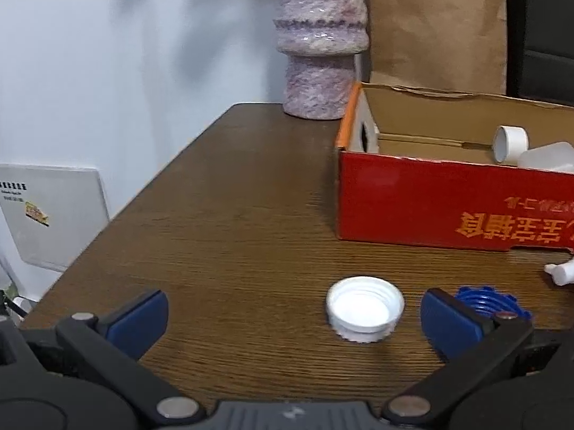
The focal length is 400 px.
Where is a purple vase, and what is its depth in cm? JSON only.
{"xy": [321, 31], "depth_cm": 48.4}
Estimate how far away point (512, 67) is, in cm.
50.5
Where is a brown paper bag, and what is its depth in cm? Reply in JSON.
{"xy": [435, 16], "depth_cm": 50.2}
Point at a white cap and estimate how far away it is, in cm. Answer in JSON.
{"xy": [365, 315], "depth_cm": 20.2}
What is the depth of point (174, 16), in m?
0.629
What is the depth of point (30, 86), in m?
0.740
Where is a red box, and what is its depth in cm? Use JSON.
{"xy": [498, 212], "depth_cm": 25.2}
